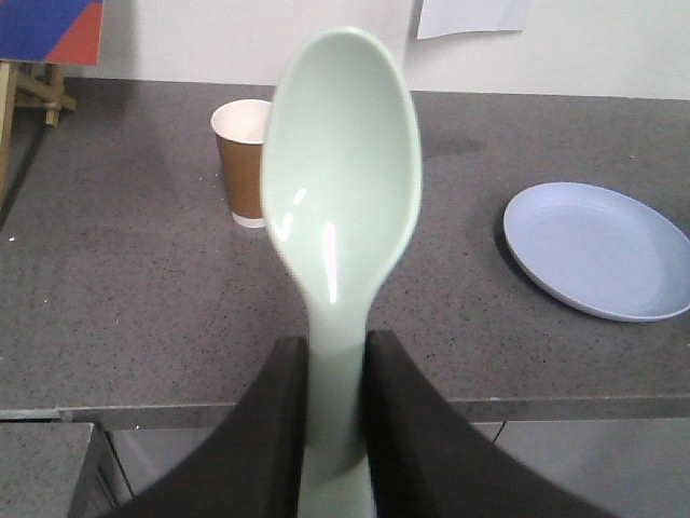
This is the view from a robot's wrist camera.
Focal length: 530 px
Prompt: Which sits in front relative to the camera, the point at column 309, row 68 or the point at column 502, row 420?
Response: For the point at column 309, row 68 versus the point at column 502, row 420, closer to the camera is the point at column 309, row 68.

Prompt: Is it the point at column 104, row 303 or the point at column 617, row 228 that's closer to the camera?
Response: Out of the point at column 104, row 303 and the point at column 617, row 228, closest to the camera is the point at column 104, row 303.

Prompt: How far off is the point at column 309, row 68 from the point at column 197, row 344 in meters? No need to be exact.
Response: The direct distance between the point at column 197, row 344 and the point at column 309, row 68 works out to 0.41 m.

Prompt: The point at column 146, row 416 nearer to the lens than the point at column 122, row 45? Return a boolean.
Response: true

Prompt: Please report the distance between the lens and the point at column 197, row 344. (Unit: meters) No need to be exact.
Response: Looking through the camera, the point at column 197, row 344 is about 0.50 m away.

